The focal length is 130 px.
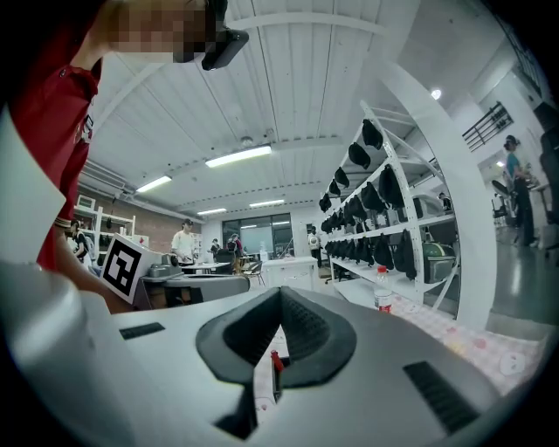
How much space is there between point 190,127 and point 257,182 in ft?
7.31

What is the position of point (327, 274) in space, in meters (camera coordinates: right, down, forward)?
(1.260, 1.428, 3.341)

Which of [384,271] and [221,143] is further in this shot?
[221,143]

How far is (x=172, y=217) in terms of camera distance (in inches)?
166.68

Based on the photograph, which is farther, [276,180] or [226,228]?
[226,228]

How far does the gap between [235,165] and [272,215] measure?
82.83 inches

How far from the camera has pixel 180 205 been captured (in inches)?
167.91

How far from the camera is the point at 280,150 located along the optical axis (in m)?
2.20

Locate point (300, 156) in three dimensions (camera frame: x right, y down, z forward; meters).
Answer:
(0.423, -1.429, 2.698)

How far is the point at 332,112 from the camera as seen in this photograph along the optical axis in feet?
5.33

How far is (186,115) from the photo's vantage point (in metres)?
1.35

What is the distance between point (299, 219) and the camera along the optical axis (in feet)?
14.31

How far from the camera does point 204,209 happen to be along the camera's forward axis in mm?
4338

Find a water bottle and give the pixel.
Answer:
(382, 296)

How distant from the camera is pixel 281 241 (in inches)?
170.15

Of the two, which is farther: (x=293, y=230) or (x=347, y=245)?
(x=293, y=230)

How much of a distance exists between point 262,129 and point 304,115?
2.324ft

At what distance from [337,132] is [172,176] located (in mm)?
3542
